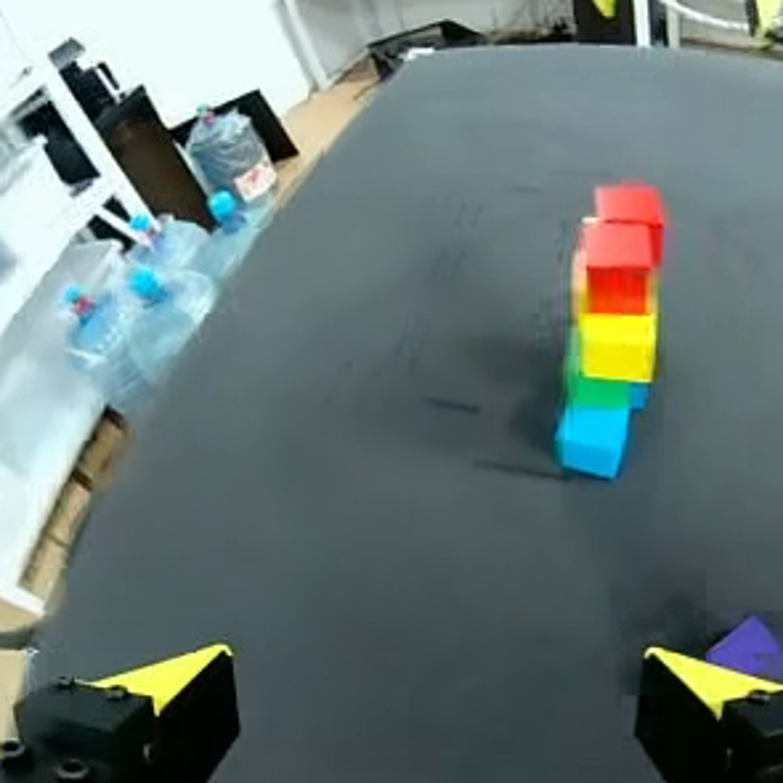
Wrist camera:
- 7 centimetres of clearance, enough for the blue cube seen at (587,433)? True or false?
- True
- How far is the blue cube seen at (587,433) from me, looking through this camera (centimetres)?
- 27.9 centimetres
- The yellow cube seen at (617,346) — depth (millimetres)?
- 238 millimetres
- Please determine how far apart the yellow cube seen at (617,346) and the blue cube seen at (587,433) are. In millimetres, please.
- 56 millimetres
